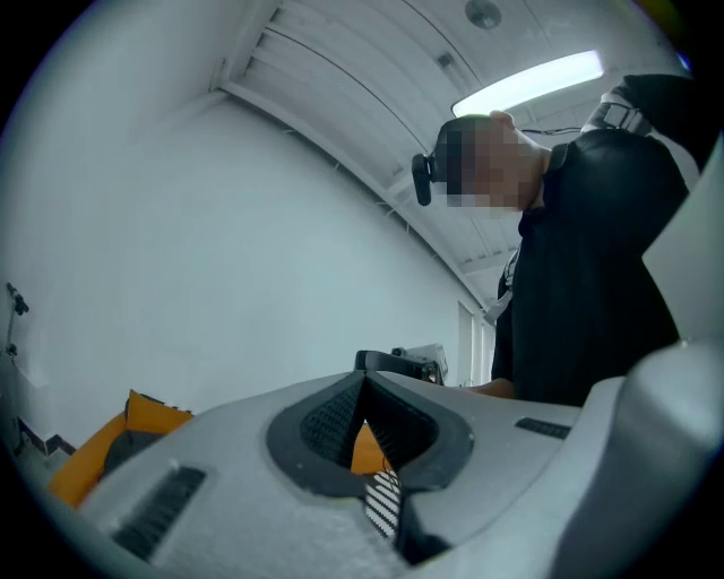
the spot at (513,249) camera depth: 194.1 centimeters
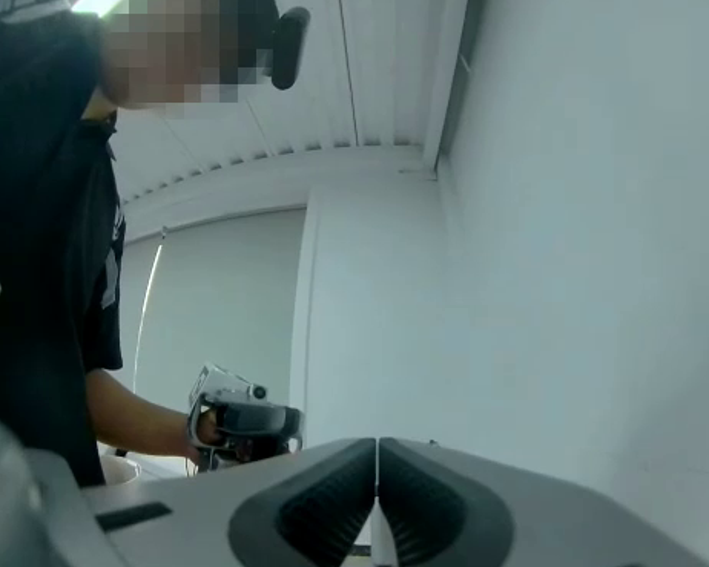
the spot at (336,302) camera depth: 137.0 centimeters
